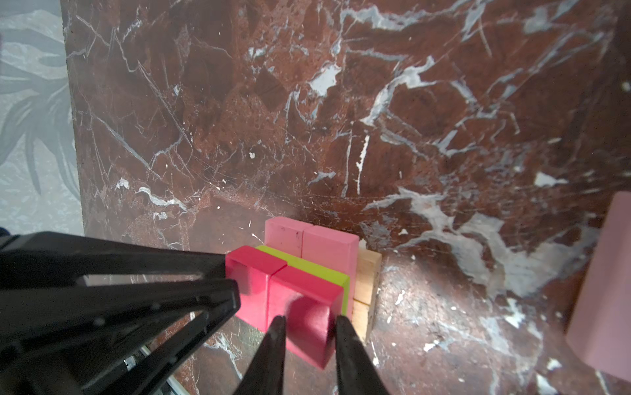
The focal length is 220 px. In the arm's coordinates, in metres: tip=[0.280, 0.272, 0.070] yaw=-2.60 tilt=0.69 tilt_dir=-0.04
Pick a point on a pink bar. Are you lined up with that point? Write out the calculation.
Pink bar: pixel (283, 229)
Spot straight below the gripper: (305, 326)
Gap right in the image: about -0.034 m
Gap up in the image: about 0.029 m
Image right, in the arm's axes = (cos(yaw), sin(yaw)) = (cos(-2.60), sin(-2.60)) = (-0.857, -0.516)
Image up, in the arm's axes = (-sin(yaw), cos(yaw)) = (0.516, -0.857)
Move = gap right * image right + gap up * image up = -0.034 * (-0.857, -0.516) + 0.029 * (0.516, -0.857) = (0.044, -0.007) m
New position = tip + move = (0.280, 0.272) + (0.044, -0.007) = (0.324, 0.265) m
Length of the move = sqrt(0.044^2 + (-0.007)^2) = 0.045 m
Lined up (within 0.02 m)? 0.045 >= 0.02, so no
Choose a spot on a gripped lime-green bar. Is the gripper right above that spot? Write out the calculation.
Gripped lime-green bar: pixel (336, 277)
Spot straight below the gripper: (305, 326)
Gap right in the image: about 0.004 m
Gap up in the image: about 0.013 m
Image right, in the arm's axes = (cos(yaw), sin(yaw)) = (cos(-2.60), sin(-2.60)) = (-0.857, -0.516)
Image up, in the arm's axes = (-sin(yaw), cos(yaw)) = (0.516, -0.857)
Move = gap right * image right + gap up * image up = 0.004 * (-0.857, -0.516) + 0.013 * (0.516, -0.857) = (0.003, -0.013) m
New position = tip + move = (0.280, 0.272) + (0.003, -0.013) = (0.283, 0.259) m
Length of the move = sqrt(0.003^2 + (-0.013)^2) = 0.013 m
Lined up (within 0.02 m)? 0.013 < 0.02, so yes
